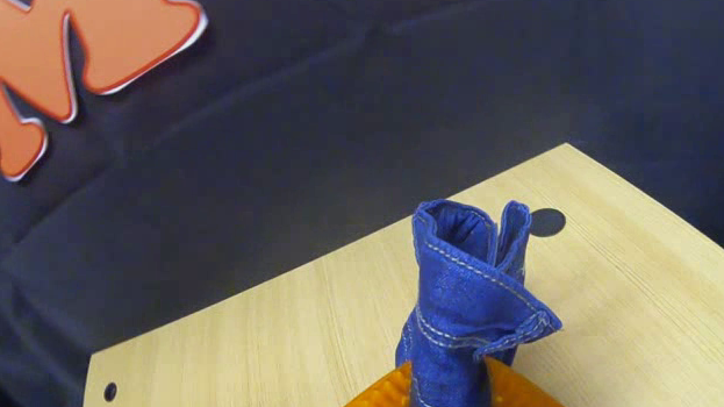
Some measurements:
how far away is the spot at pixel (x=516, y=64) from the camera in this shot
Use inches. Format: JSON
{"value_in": 17.1}
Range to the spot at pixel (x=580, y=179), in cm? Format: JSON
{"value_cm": 49.7}
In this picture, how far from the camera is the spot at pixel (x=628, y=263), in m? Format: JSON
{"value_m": 0.346}
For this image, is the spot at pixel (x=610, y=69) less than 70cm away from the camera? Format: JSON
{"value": true}
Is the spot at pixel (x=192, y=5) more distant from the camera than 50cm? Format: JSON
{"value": false}
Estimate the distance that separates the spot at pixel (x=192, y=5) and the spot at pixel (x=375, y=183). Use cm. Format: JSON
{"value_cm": 36.2}
